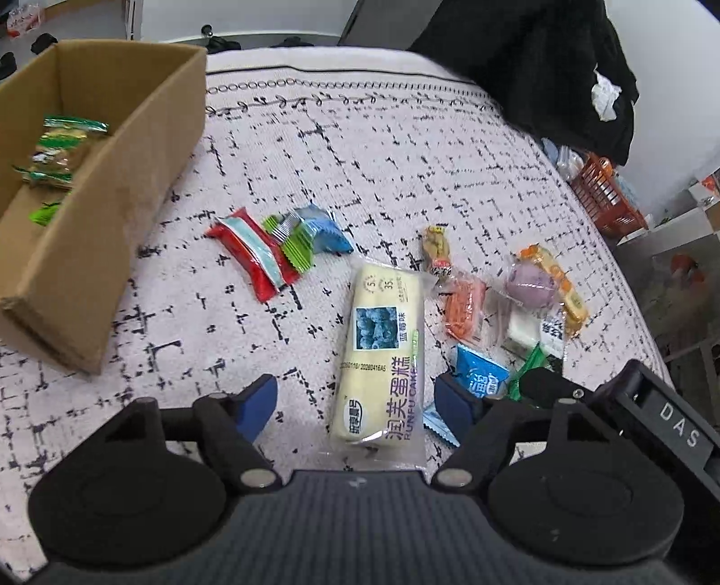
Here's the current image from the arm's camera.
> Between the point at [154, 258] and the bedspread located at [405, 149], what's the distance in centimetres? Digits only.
24.8
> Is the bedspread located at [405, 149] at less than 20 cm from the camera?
nope
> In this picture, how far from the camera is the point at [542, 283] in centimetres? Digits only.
22.7
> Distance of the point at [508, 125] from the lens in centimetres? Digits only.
42.1
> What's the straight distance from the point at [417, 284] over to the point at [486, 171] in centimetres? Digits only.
21.5
